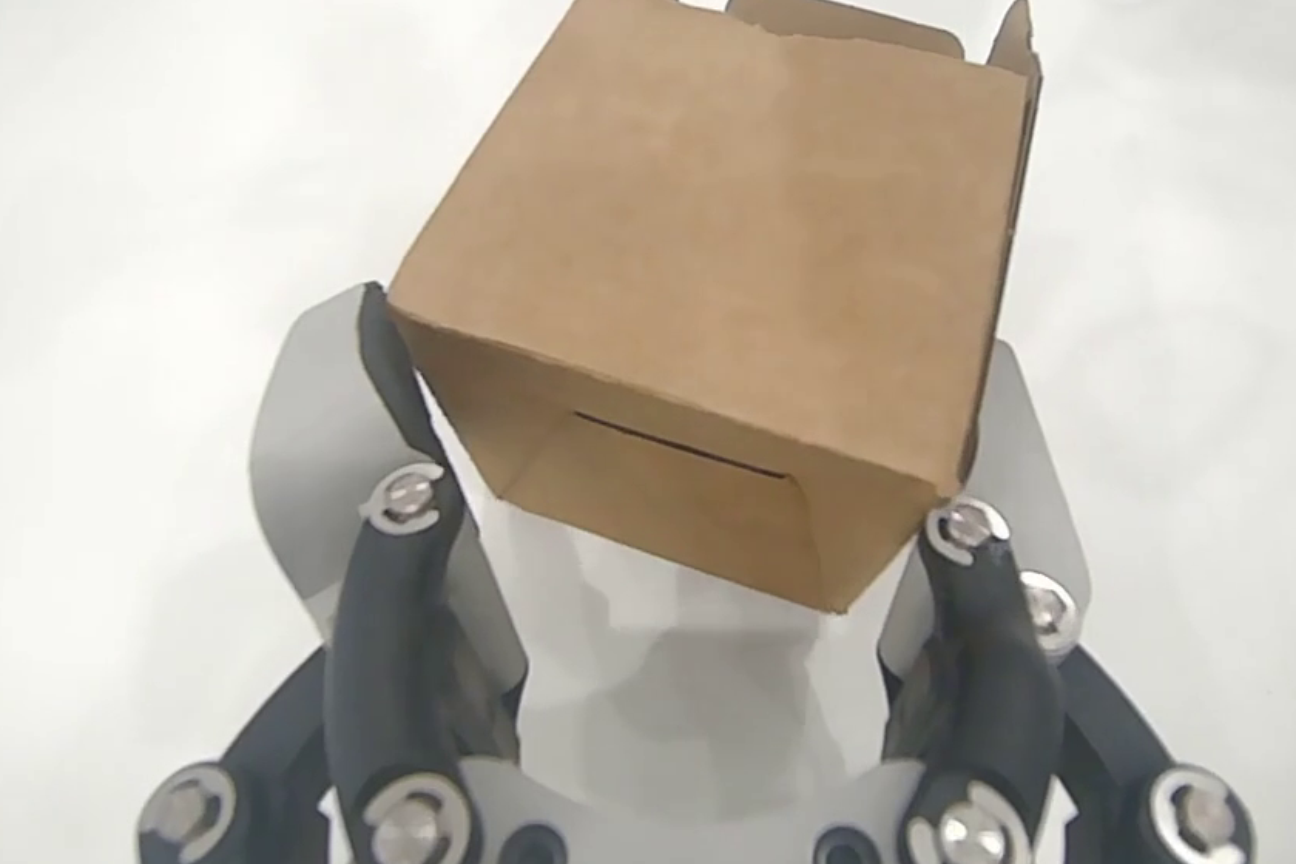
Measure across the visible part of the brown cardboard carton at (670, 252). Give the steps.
True size ≈ 8.2 cm
Endpoints: (440, 204), (994, 321)
Size in pixels = √((994 − 440)² + (321 − 204)²) = 566 px
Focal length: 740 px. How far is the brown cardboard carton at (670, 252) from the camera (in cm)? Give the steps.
Depth = focal length × true size ÷ size in pixels = 740 × 8.2 ÷ 566 = 10.7 cm
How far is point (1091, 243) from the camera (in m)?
0.216
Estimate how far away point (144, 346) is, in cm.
19.1
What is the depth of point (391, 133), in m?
0.232
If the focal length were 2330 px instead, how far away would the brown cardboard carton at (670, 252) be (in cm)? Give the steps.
Depth = focal length × true size ÷ size in pixels = 2330 × 8.2 ÷ 566 = 33.8 cm
